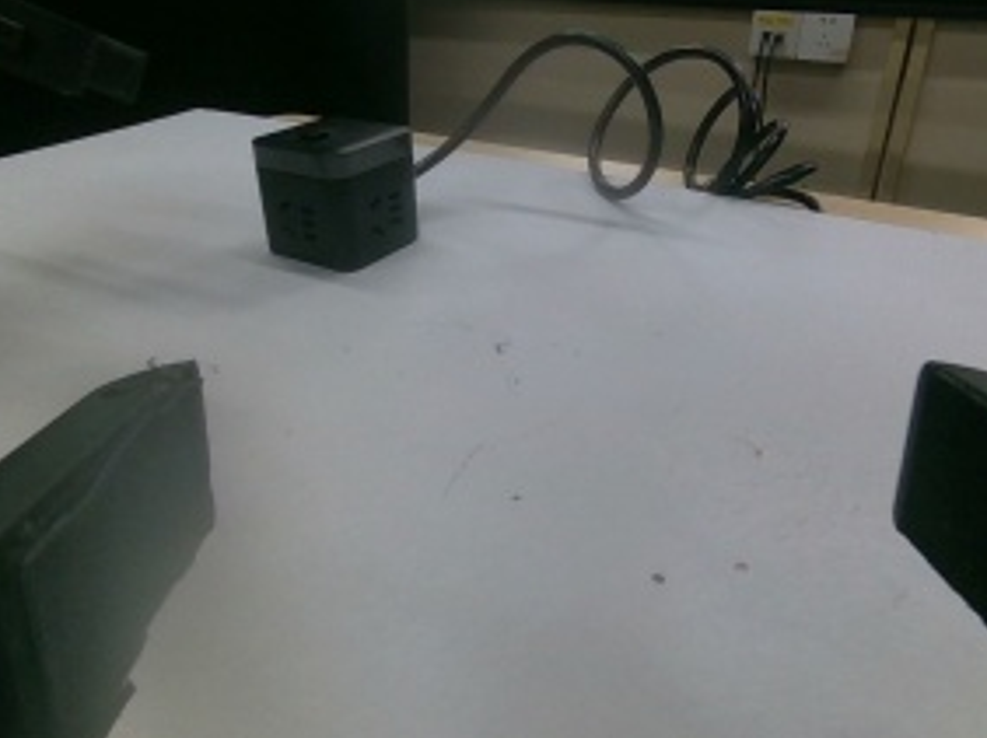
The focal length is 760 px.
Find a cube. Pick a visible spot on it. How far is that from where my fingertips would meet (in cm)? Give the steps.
Where the fingertips would meet: pixel (545, 386), depth ≈ 11.2 cm
Cube: pixel (334, 190), depth ≈ 34.2 cm
Forward = object depth - fingertip depth = 34.2 - 11.2 = 23.0 cm
Right of the fingertips ≈ -7.7 cm
Down from the fingertips ≈ -7.5 cm
Straight-line distance = sqrt(forward^2 + right^2 + down^2) = sqrt(23.0^2 + (-7.7)^2 + (-7.5)^2) = 25.4 cm
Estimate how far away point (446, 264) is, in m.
0.366
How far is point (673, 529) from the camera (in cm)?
20.6
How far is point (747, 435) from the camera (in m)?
0.242
